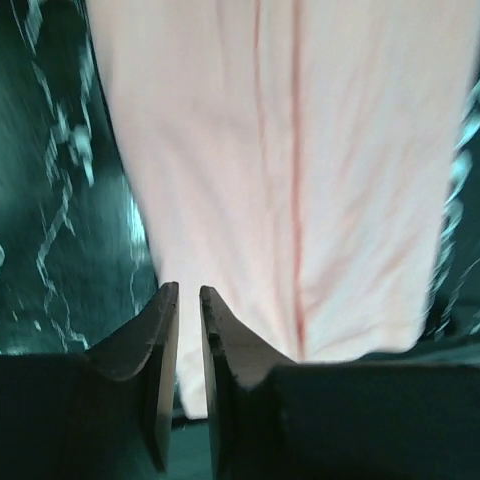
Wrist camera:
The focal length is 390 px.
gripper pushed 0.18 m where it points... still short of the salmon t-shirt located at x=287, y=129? no
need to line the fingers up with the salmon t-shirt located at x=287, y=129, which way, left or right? right
